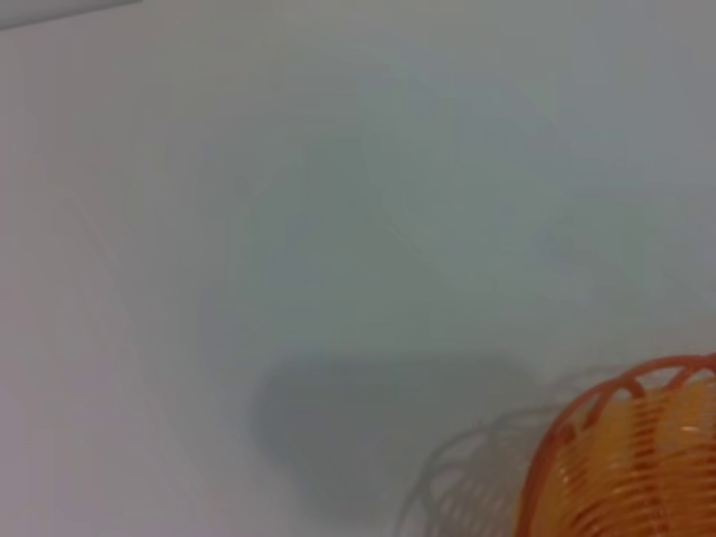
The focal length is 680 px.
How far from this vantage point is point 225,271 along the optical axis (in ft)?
0.92

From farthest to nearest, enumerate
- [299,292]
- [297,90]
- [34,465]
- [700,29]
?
[700,29], [297,90], [299,292], [34,465]

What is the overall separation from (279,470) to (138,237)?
115mm

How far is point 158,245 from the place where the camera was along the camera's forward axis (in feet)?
0.93

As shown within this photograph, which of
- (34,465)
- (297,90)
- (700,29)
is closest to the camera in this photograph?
(34,465)

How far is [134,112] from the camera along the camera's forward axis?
0.33 m

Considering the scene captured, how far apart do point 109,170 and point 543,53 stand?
0.837ft

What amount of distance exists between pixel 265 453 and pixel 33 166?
165mm

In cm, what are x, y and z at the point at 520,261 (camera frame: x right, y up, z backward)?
(7.6, 0.5, -30.6)

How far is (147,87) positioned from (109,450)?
185 mm

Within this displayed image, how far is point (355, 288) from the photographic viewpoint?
284mm

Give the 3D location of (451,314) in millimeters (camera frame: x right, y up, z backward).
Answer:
(42, -18, -282)

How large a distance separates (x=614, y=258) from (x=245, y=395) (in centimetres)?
18.0

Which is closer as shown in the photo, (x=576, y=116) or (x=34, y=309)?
(x=34, y=309)

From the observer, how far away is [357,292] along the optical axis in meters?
0.28

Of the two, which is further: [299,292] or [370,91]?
[370,91]

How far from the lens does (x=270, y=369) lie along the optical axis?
25.5 cm

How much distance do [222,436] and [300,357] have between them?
4.2 cm

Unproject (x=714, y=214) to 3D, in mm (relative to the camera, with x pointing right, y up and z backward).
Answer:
(181, 29, -342)

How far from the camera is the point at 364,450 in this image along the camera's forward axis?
0.793ft

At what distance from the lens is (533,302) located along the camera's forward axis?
29.3 centimetres

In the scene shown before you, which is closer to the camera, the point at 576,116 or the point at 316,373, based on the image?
the point at 316,373

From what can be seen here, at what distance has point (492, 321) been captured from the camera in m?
0.28
